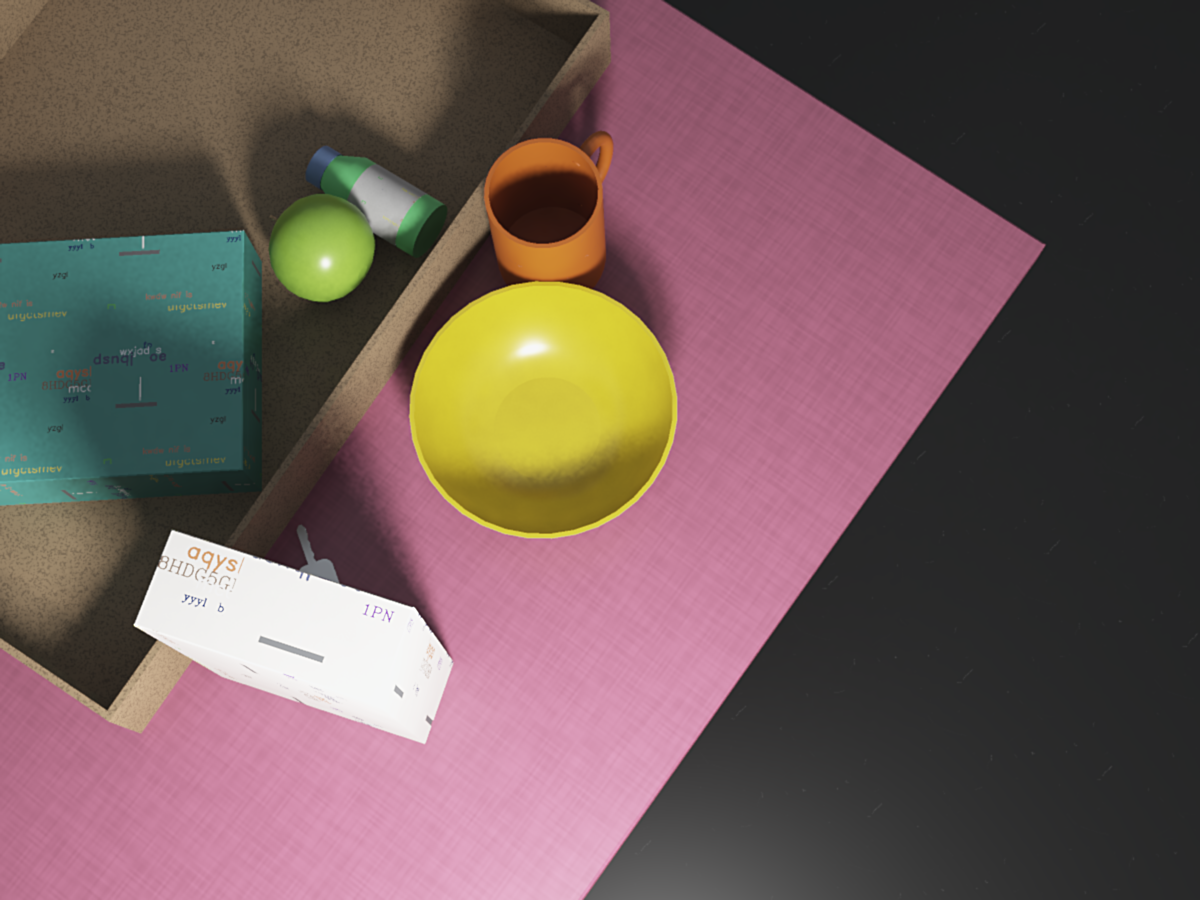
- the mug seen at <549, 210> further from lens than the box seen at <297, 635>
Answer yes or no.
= yes
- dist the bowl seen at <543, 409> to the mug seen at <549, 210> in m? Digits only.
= 0.15
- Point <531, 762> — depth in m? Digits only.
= 1.18
